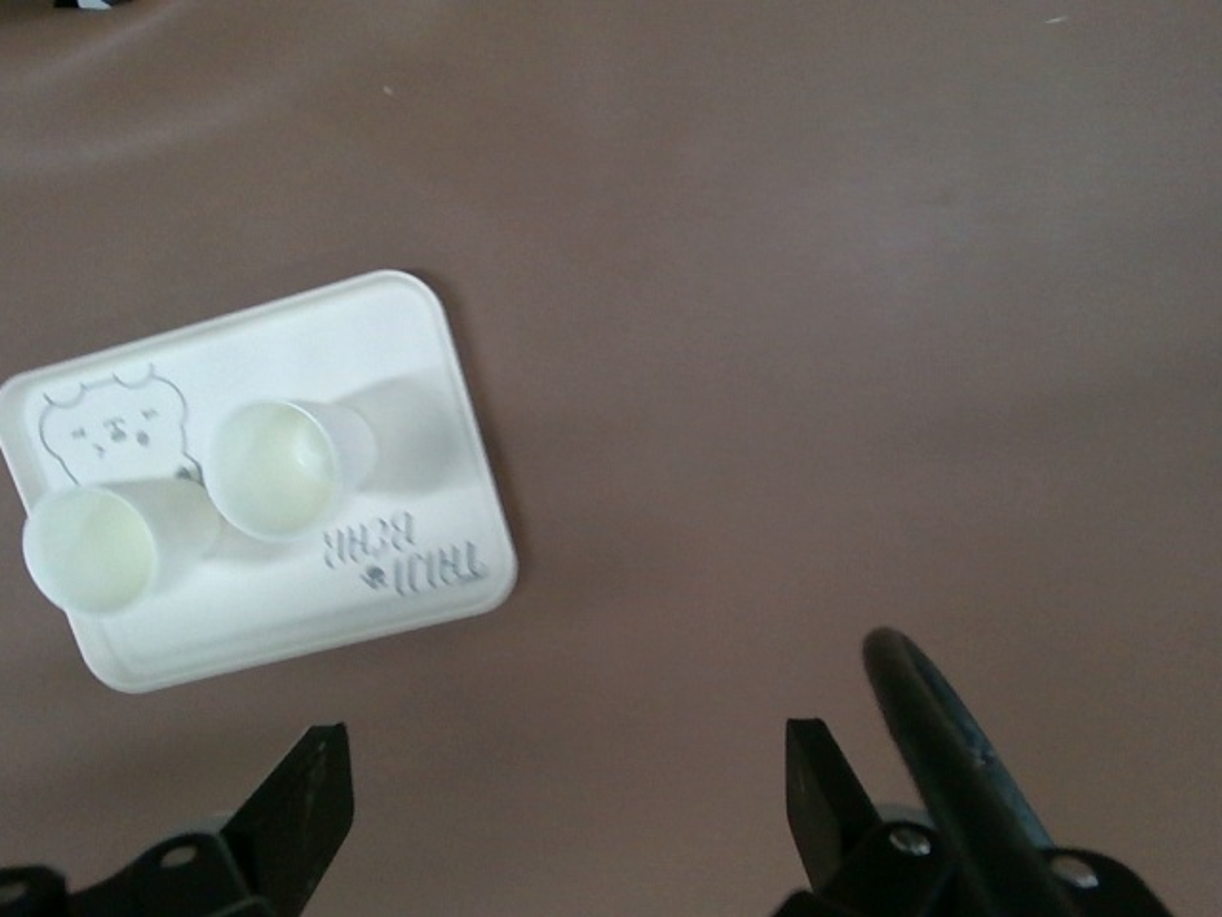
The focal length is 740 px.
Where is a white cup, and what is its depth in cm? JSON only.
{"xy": [104, 545], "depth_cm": 42.2}
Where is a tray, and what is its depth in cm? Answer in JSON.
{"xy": [417, 553], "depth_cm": 48.3}
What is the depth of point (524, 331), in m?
0.456
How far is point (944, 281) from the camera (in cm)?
43.3
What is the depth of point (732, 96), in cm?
42.4
